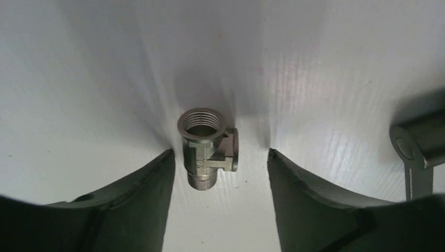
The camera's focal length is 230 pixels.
The side-to-side move that centers the gripper on the silvery threaded fitting located at (206,150) is 8 millimetres left.
Along the camera's viewing axis, the silvery threaded fitting located at (206,150) is 120 millimetres out.
